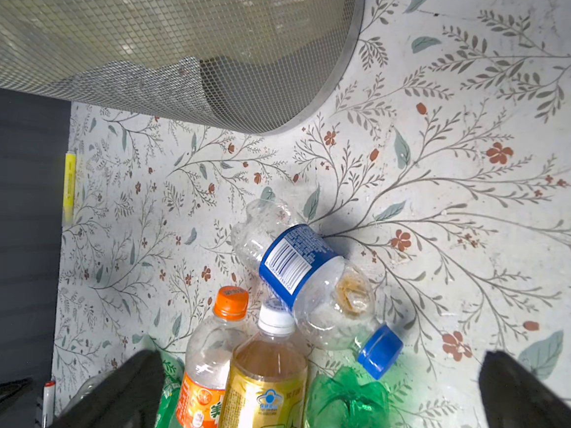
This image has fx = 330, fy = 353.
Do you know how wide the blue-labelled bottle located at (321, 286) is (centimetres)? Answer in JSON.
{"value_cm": 5.3}
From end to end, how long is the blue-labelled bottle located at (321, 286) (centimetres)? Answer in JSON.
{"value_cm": 16.2}
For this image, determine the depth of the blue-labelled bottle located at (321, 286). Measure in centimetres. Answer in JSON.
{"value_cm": 23.3}
